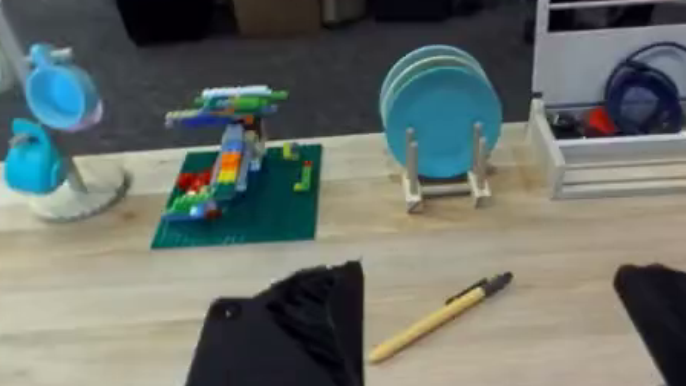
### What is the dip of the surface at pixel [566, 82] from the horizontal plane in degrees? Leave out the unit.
75

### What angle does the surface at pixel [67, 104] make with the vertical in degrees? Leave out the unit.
11

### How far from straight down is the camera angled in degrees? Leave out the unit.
52

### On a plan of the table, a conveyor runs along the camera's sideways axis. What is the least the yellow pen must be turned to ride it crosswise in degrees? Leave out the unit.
62

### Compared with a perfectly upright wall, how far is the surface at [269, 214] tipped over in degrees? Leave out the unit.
88

